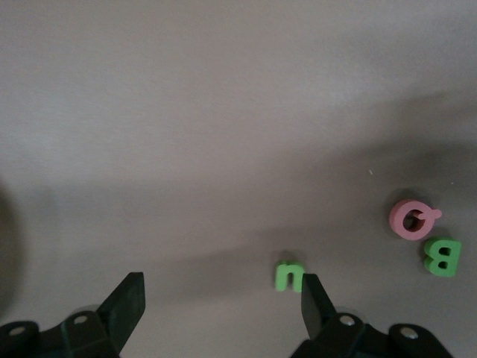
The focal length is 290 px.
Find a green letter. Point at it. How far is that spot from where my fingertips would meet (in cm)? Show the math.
Where the fingertips would meet: at (222, 291), depth ~ 16.4 cm
Green letter: at (443, 250), depth ~ 24.0 cm
Ahead = object depth - fingertip depth = 24.0 - 16.4 = 7.6 cm
Right of the fingertips ~ 18.0 cm
Down from the fingertips ~ -0.5 cm
Total distance = sqrt(ahead**2 + right**2 + down**2) = sqrt(7.6**2 + 18.0**2 + (-0.5)**2) = 19.5 cm
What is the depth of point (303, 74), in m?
0.22
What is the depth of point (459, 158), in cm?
23.1
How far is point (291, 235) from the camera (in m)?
0.24
